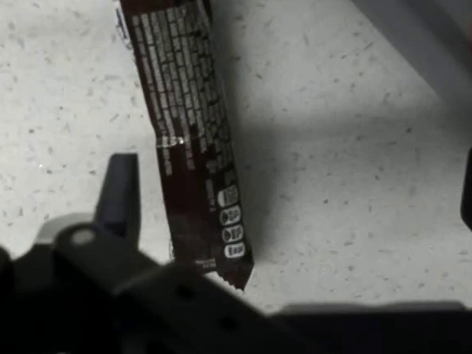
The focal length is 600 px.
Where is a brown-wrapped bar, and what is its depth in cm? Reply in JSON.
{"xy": [187, 121], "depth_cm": 20.1}
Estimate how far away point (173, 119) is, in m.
0.201
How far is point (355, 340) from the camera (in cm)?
8.7
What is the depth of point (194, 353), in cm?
8.0
